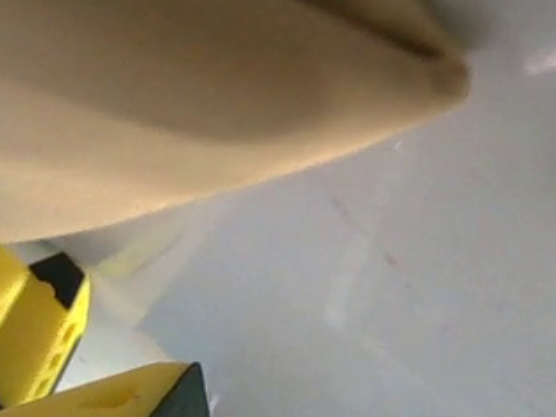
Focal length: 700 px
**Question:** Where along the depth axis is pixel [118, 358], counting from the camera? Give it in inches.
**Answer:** Its depth is about 15.3 inches.

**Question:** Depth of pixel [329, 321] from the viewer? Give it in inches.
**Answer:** Looks like 7.4 inches.

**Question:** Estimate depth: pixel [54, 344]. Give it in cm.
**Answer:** 28.4 centimetres, roughly.

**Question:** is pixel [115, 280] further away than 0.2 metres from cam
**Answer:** yes

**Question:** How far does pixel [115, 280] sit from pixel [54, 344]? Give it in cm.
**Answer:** Best guess: 3.6 centimetres.

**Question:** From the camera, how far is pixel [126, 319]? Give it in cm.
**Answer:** 31.2 centimetres, roughly.

